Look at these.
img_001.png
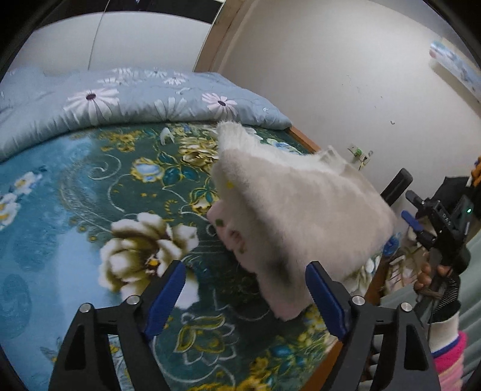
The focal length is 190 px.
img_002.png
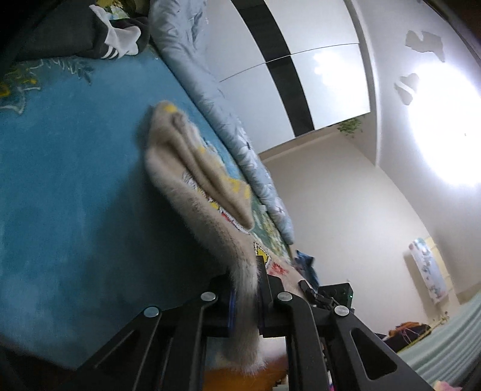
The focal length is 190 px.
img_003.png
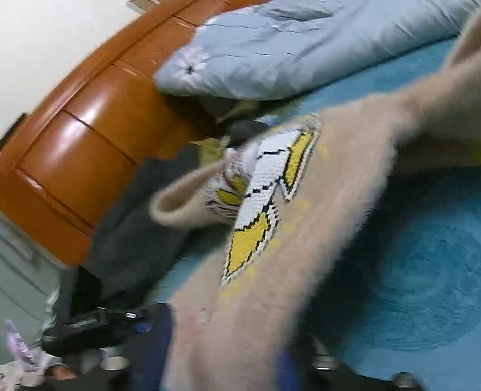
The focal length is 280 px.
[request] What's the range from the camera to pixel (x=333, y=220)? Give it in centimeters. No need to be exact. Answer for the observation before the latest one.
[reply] It's roughly 252 cm from the lens.
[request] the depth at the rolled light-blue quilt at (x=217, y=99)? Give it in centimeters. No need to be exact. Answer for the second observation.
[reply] About 66 cm.
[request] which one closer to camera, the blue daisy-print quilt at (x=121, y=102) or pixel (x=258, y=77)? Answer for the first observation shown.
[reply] The blue daisy-print quilt at (x=121, y=102), it seems.
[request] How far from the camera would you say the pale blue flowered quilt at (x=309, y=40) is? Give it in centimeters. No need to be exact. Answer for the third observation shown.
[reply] 56 cm or so.
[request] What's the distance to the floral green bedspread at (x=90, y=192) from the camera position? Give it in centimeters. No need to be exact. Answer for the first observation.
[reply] 24 cm, roughly.
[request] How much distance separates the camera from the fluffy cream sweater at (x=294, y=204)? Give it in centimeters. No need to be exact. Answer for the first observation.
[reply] About 16 cm.
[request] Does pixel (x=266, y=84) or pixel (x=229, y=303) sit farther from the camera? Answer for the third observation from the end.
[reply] I'd go with pixel (x=266, y=84).
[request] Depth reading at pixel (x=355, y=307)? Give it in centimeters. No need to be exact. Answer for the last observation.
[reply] About 17 cm.
